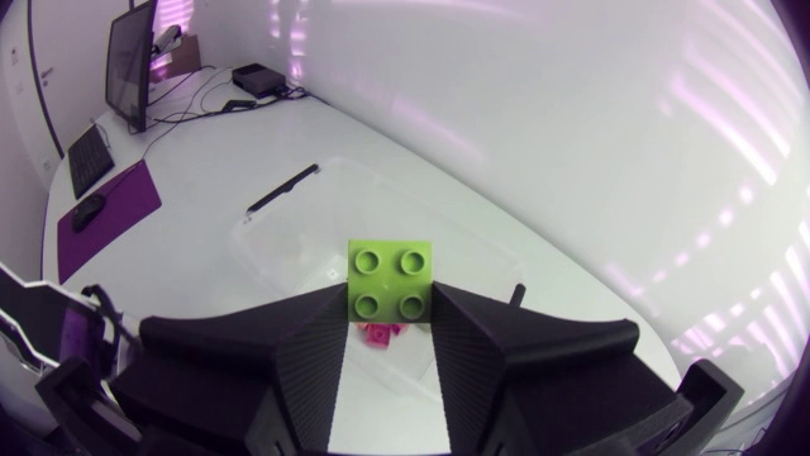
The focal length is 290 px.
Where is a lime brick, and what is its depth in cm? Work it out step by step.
Location: (389, 274)
Endpoints: (347, 281), (432, 281)
Apparent size = 432 − 347 = 85 px
Actual size ≈ 3.0 cm
Depth = focal length × actual size / apparent size = 290 × 3.0 / 85 = 10.2 cm
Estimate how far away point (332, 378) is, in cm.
7.8
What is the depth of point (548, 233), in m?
0.577
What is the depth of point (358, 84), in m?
0.731
